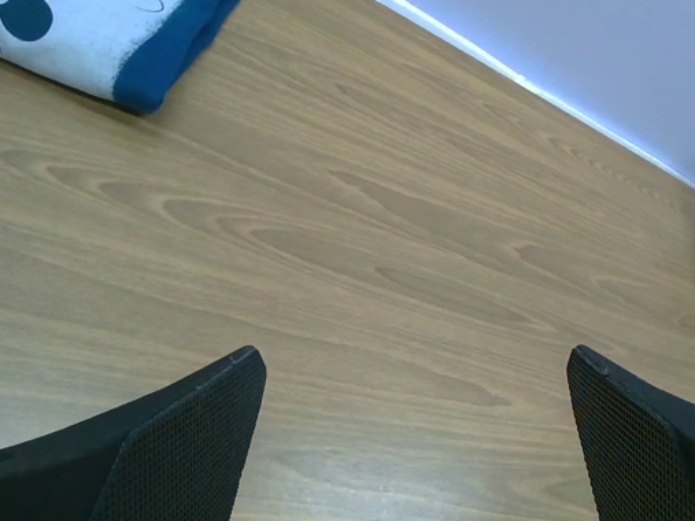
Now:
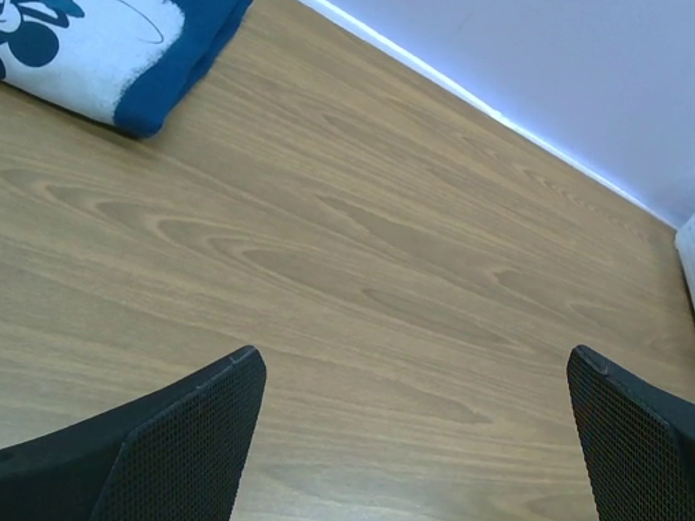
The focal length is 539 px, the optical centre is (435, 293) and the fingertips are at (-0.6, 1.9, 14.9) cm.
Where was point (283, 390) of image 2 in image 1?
[293, 374]
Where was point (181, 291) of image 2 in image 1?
[188, 274]
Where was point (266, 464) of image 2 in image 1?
[276, 451]
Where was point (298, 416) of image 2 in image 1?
[309, 401]
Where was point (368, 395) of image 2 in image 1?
[381, 378]
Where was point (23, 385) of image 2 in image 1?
[28, 374]
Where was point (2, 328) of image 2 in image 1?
[5, 315]
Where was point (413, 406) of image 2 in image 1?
[428, 389]
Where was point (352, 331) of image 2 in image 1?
[366, 311]
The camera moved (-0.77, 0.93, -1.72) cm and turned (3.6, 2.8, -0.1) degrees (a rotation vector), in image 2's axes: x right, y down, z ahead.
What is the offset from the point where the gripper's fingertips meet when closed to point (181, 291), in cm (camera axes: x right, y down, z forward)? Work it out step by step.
Same point in image 1: (188, 274)
Lens distortion: small
Without the rotation = (188, 274) rotated by (-3.6, -2.8, 0.1) degrees = (155, 307)
Shift in x = 155 - 181 = -26 px
Pixels from centre = 155 - 435 = -280 px
Depth = (focal length × move right - pixels from centre × move ahead) / shift = (539 × (-0.77) - (-280) × (-1.72)) / (-26) = (-415.03 - 481.6) / (-26) = -896.63 / (-26) = 34.5 cm
Right of the camera = (x - centre x) × depth / focal length = (181 - 435) × 34.5 / 539 = -16.3 cm
Down from the camera = (y - centre y) × depth / focal length = (291 - 293) × 34.5 / 539 = -0.1 cm
Offset = (right, down, depth) - fingertips = (-16.3, -0.1, 34.5) - (-0.6, 1.9, 14.9) = (-15.7, -2.0, 19.6) cm
Between the fingers? no
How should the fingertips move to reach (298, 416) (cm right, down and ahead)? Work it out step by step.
Same point in image 1: (309, 401)
Lens distortion: small
Without the rotation = (309, 401) rotated by (-3.6, -2.8, 0.1) degrees = (279, 438)
Shift in y = 438 - 416 = 22 px
Pixels from centre = 438 - 293 = 145 px
Depth = (focal length × move down - pixels from centre × move ahead) / shift = (539 × 0.93 - 145 × (-1.72)) / 22 = (501.27 - (-249.4)) / 22 = 750.67 / 22 = 34.1 cm
Right of the camera = (x - centre x) × depth / focal length = (298 - 435) × 34.1 / 539 = -8.7 cm
Down from the camera = (y - centre y) × depth / focal length = (416 - 293) × 34.1 / 539 = 7.8 cm
Offset = (right, down, depth) - fingertips = (-8.7, 7.8, 34.1) - (-0.6, 1.9, 14.9) = (-8.1, 5.9, 19.2) cm
Between the fingers? no
